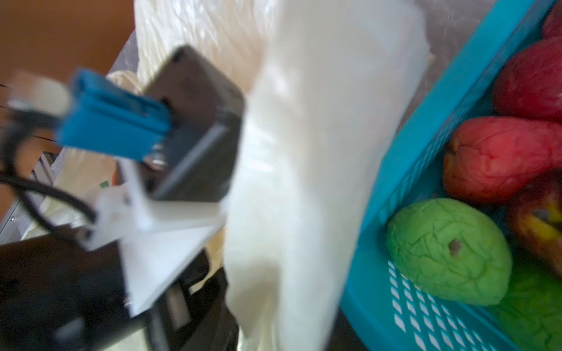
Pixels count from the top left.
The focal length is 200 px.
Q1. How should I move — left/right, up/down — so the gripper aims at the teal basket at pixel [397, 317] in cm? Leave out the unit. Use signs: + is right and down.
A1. 6.2, 2.0

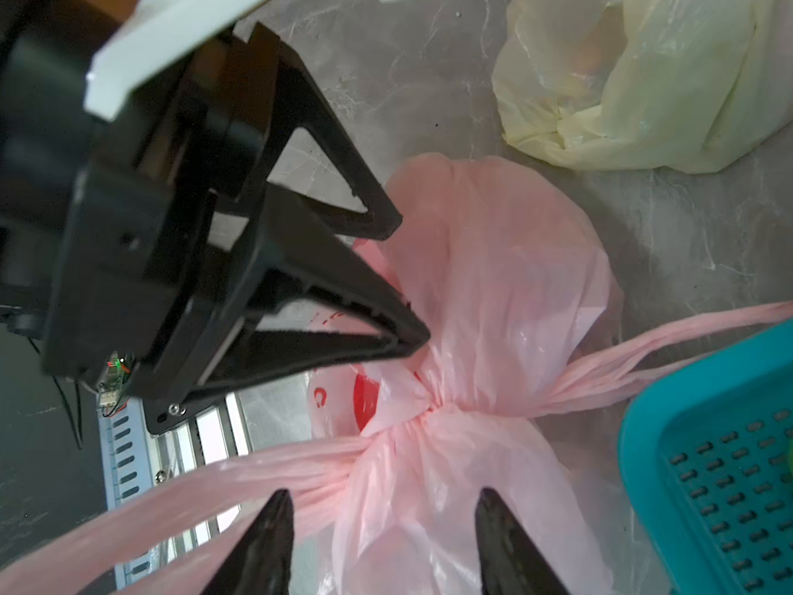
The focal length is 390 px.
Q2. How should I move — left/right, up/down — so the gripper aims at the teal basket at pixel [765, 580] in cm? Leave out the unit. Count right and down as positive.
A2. 20.5, 13.8

